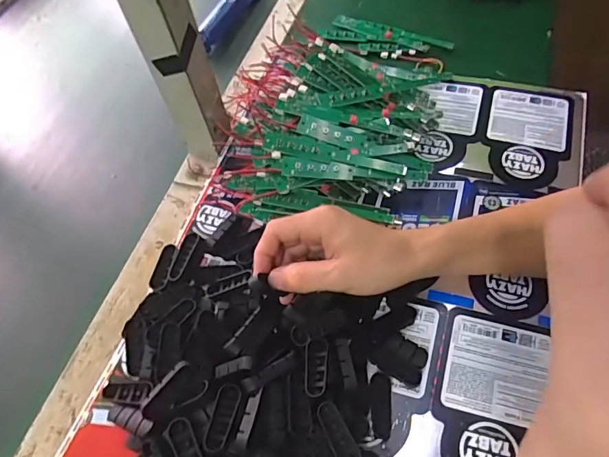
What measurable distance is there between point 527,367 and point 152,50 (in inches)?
16.64

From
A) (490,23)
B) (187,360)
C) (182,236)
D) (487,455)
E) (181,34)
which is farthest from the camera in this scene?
(490,23)

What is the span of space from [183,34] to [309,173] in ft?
0.533

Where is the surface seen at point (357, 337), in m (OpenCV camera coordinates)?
(0.046, 0.093, 0.378)

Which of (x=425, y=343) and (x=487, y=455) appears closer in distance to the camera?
(x=487, y=455)

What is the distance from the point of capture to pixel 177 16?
0.405 metres

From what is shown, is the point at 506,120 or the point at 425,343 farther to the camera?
the point at 506,120

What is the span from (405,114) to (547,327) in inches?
10.03

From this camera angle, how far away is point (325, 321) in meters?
0.387

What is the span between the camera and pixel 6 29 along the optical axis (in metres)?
0.758

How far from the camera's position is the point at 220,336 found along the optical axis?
0.370m

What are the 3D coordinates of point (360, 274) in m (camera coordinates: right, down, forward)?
(0.043, 0.035, 0.337)

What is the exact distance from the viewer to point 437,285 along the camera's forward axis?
0.395 meters

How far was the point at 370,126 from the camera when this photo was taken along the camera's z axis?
457 mm

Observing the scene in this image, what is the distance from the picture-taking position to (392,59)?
1.919 ft

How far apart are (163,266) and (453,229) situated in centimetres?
26.5

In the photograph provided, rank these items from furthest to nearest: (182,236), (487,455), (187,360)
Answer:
(182,236) > (187,360) > (487,455)

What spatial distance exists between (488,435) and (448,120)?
1.090ft

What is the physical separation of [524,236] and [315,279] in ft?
0.576

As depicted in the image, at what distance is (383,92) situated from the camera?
49.2 cm

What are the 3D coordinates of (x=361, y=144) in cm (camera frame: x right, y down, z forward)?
(5.9, -8.4, 45.1)

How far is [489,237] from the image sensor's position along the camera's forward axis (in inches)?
13.90

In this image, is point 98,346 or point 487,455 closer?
point 487,455
